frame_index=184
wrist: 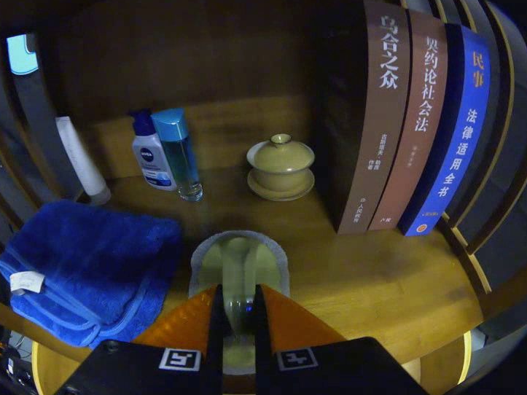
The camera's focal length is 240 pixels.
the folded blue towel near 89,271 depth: 152 mm
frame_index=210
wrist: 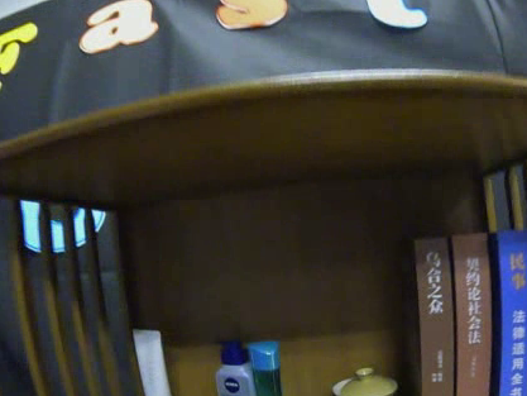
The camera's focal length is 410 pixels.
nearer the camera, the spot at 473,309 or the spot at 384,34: the spot at 473,309
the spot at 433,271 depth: 380 mm
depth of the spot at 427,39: 1119 mm
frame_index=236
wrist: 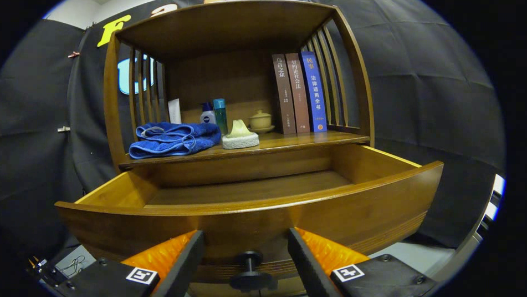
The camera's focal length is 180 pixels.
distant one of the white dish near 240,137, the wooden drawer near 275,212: the white dish
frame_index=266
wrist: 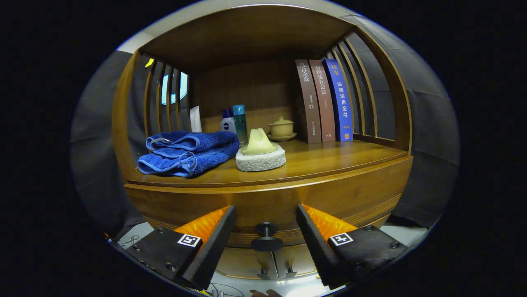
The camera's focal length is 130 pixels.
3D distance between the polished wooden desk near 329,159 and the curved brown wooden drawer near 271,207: 119 mm
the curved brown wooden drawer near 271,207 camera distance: 137 mm
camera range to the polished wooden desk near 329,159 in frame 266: 190 mm
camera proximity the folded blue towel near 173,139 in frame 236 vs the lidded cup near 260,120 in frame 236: the folded blue towel
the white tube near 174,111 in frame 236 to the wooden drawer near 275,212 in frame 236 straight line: 552 mm
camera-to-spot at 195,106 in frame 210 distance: 253 mm
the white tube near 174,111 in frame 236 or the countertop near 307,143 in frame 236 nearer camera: the countertop
